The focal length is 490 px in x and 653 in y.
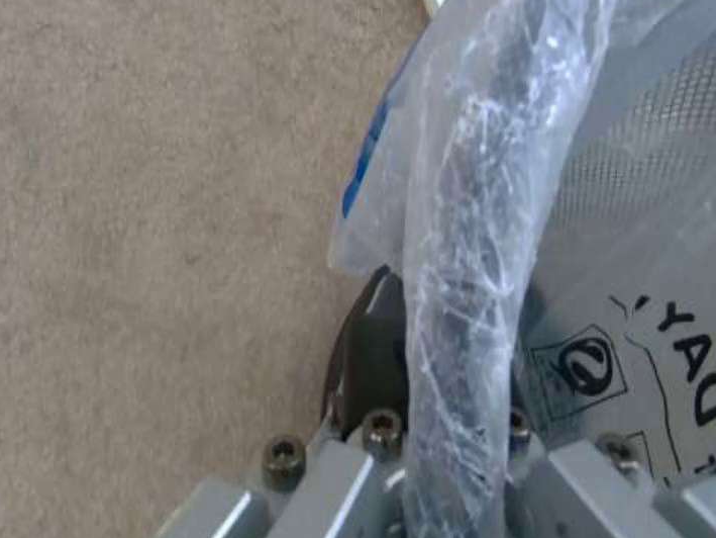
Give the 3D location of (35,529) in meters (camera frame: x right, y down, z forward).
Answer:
(-0.213, 0.129, 0.317)

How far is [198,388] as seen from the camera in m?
0.351

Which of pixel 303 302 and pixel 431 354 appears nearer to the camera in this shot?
pixel 431 354

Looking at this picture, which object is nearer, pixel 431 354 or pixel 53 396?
pixel 431 354

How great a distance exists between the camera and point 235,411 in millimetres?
356

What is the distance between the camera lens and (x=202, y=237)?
1.194 ft

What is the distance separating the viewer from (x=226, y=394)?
14.00 inches

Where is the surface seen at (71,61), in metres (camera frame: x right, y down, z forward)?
(-0.203, -0.110, 0.356)

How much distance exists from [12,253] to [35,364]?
0.059m

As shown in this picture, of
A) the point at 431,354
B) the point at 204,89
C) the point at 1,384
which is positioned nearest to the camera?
the point at 431,354

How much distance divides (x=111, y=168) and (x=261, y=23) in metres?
0.139

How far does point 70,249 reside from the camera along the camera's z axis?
1.123 ft

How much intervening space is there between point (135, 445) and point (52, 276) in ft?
0.340

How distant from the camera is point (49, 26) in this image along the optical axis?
0.355m

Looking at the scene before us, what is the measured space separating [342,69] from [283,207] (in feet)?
0.325

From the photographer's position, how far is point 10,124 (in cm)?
34.2

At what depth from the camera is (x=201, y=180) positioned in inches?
14.49
